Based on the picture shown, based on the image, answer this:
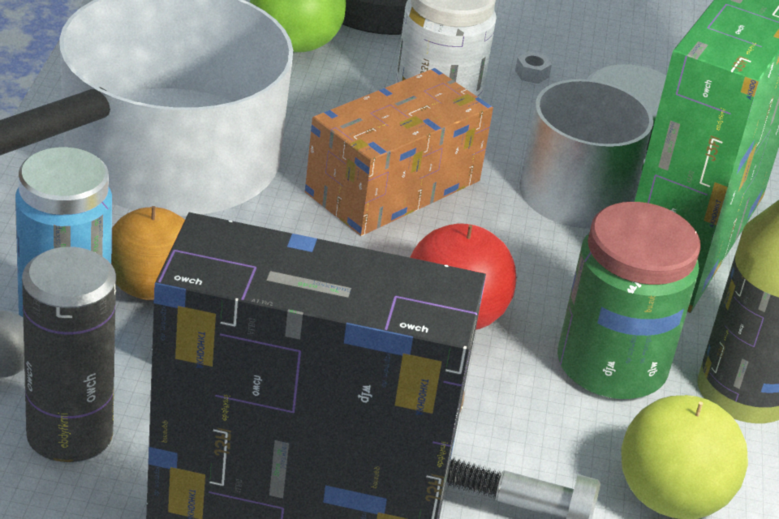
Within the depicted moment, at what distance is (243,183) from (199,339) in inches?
15.90

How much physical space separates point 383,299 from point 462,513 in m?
0.242

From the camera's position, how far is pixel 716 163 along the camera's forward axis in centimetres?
115.6

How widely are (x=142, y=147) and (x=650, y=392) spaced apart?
1.292 ft

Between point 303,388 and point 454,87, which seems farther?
point 454,87

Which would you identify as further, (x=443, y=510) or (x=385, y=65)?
(x=385, y=65)

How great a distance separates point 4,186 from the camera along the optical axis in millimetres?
1257

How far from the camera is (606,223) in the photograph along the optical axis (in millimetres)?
1109

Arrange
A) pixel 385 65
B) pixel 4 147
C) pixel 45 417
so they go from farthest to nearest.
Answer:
1. pixel 385 65
2. pixel 4 147
3. pixel 45 417

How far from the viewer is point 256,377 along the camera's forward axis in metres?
0.878

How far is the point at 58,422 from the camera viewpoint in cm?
102.3

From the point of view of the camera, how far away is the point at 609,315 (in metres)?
1.105

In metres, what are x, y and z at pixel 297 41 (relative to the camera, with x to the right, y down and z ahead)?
(-0.076, -0.179, 1.411)

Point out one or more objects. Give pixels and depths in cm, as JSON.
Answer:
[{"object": "bolt", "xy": [527, 491], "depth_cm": 103.9}, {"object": "can", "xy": [69, 353], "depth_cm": 98.9}]

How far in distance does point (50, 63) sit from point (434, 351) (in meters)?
0.653

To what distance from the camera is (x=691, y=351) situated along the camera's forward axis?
1.200 m

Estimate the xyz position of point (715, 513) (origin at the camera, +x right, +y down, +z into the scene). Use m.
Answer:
(0.205, 0.160, 1.080)

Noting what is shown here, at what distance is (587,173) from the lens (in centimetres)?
126.6
